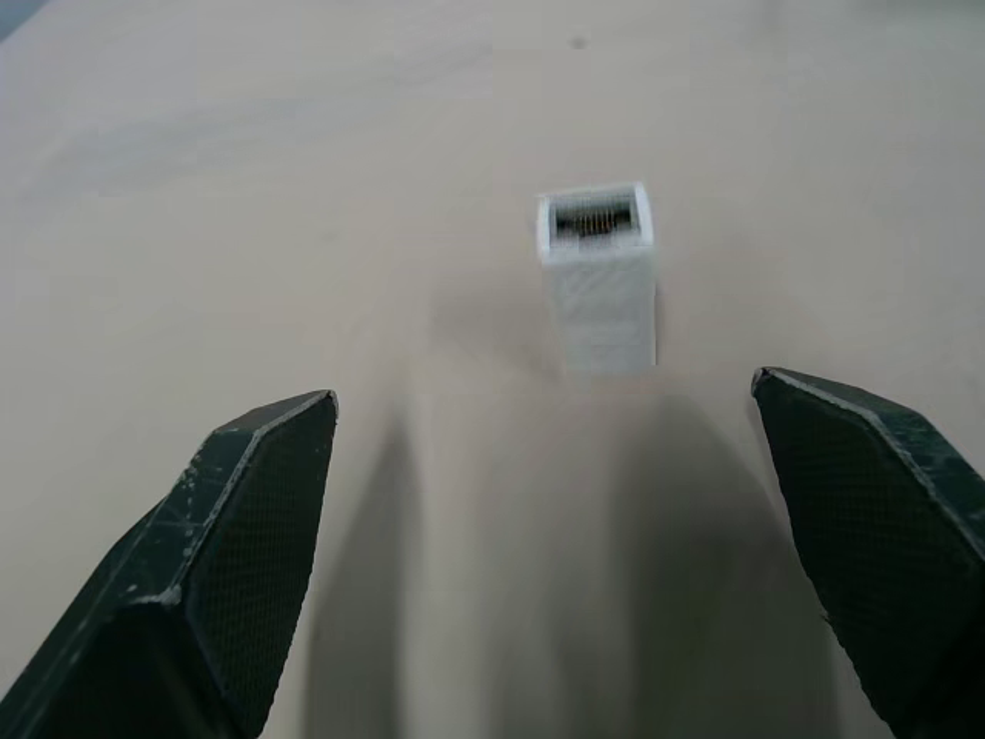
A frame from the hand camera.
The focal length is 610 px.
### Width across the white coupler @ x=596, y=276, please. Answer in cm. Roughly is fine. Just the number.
2

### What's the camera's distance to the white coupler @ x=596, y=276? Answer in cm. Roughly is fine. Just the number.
10

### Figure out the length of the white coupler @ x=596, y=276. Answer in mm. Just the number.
36

